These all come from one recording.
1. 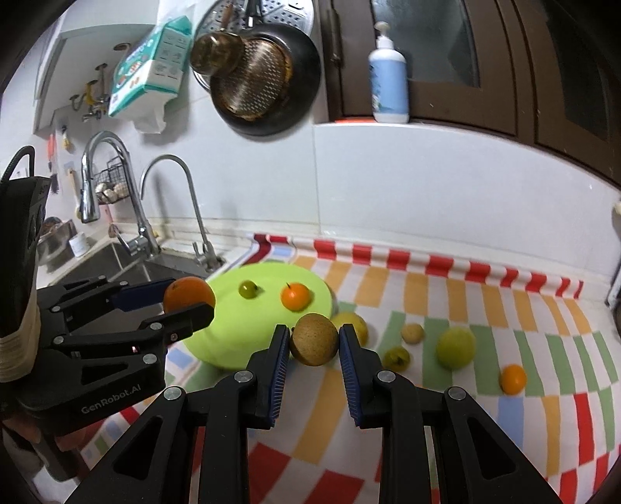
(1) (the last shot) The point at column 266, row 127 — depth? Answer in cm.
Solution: 36.3
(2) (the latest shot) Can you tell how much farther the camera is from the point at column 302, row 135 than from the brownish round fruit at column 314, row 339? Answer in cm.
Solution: 26.1
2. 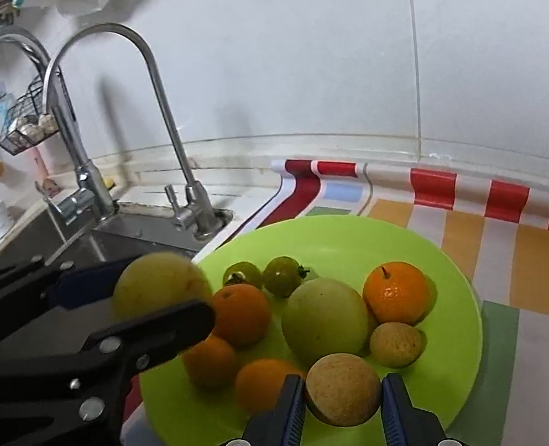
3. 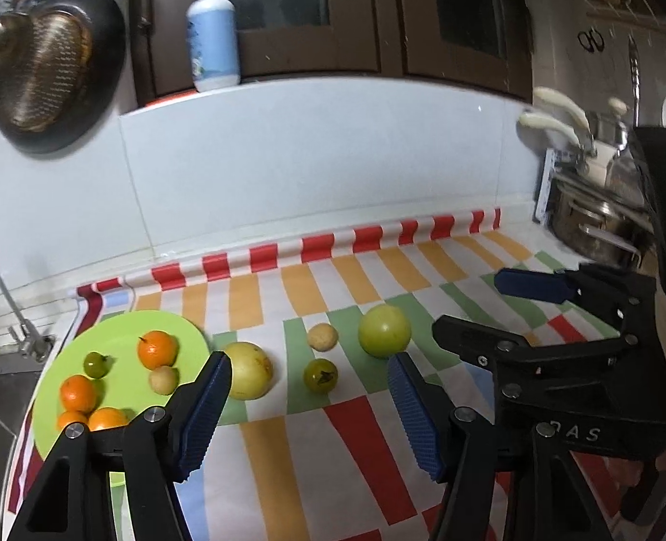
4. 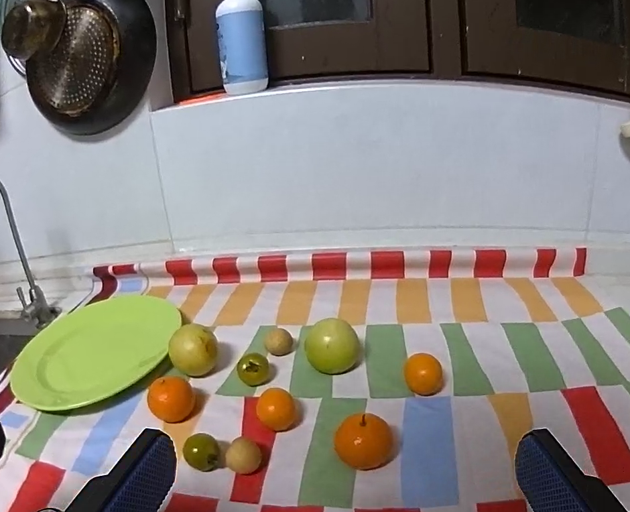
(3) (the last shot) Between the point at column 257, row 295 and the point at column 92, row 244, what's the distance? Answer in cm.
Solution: 30.5
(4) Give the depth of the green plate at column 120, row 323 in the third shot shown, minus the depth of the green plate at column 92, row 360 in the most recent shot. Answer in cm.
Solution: -12.6
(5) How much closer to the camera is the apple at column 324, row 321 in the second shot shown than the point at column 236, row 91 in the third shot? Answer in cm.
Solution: 12.6
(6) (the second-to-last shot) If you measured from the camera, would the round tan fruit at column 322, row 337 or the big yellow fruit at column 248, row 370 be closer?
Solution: big yellow fruit
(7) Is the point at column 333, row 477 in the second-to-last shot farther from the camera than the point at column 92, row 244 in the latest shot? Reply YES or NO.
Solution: NO.
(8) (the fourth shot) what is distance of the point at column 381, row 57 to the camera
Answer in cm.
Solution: 51.5
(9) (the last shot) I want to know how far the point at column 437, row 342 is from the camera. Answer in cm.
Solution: 39.6
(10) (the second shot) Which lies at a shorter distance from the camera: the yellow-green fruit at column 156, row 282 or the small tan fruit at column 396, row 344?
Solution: yellow-green fruit
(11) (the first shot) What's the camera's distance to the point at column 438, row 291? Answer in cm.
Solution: 35.1
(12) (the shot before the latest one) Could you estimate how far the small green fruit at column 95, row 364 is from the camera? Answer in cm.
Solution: 22.1
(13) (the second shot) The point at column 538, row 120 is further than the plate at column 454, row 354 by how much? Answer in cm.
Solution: 6.6
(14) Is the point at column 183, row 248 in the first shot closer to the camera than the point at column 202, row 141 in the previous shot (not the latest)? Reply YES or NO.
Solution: NO.
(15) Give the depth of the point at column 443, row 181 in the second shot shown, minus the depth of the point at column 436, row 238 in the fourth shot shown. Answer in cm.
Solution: -25.3
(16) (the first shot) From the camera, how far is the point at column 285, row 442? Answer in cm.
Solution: 17.9
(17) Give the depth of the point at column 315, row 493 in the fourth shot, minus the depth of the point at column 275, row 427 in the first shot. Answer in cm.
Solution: 5.0
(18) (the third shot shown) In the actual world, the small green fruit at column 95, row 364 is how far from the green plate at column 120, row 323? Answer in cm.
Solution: 7.3
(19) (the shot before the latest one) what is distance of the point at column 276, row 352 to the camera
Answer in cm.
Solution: 27.7
